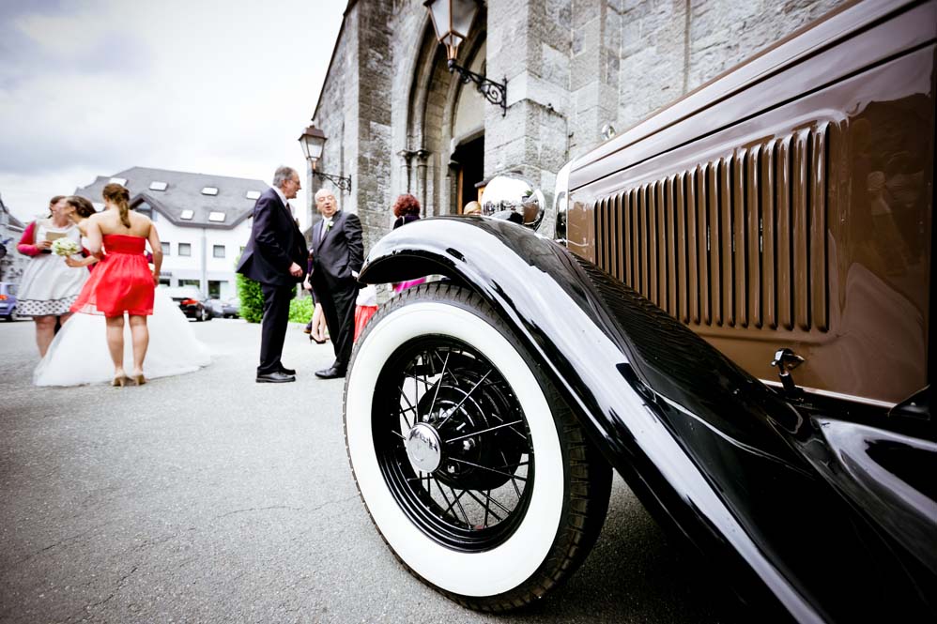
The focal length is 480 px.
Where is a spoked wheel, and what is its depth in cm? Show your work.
Pixel: (468, 452)
Edges: (395, 297), (539, 596)
Size in pixels = √((539 - 395)² + (596 - 297)²) = 332 px
Physical size ≈ 81.5 cm
Depth = focal length × physical size / size in pixels = 480 × 81.5 / 332 = 117.8 cm
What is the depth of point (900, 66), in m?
0.981
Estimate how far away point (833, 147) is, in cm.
106.2
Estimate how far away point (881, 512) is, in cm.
88.4
